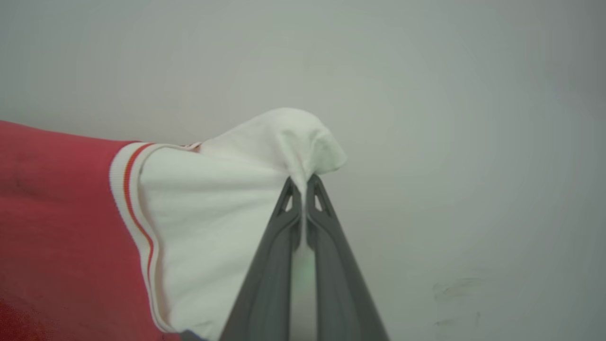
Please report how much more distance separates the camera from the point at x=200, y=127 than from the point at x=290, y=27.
4.2 cm
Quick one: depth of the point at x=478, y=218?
33.6 cm
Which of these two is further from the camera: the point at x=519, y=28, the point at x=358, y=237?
the point at x=358, y=237
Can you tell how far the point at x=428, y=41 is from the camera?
24.4 cm
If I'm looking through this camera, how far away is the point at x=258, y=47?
26.5 cm
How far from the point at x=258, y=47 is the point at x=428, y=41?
18.8 cm
